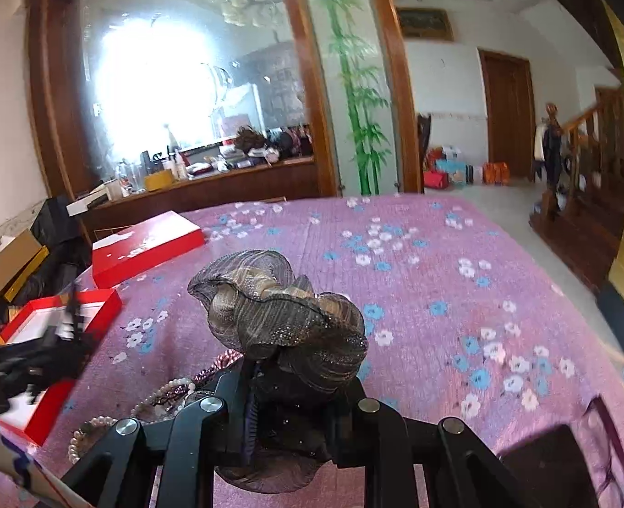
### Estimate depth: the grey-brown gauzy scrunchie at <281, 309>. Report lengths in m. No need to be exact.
0.08m

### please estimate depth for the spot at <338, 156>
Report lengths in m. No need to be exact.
0.89m

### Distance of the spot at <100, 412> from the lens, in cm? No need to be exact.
18cm

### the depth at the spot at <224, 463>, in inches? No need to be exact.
2in

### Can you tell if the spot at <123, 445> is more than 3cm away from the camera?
yes

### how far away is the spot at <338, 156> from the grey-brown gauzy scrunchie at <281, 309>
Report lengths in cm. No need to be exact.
88cm

